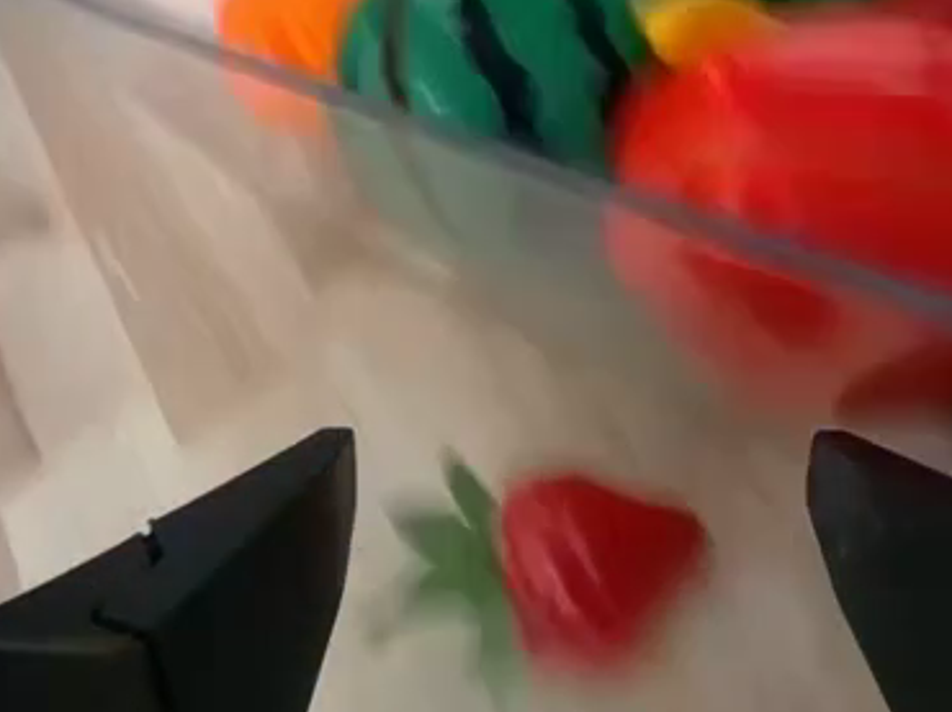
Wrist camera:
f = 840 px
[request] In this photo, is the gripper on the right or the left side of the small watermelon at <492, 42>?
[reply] right
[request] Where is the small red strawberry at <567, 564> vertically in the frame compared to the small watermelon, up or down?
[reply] down
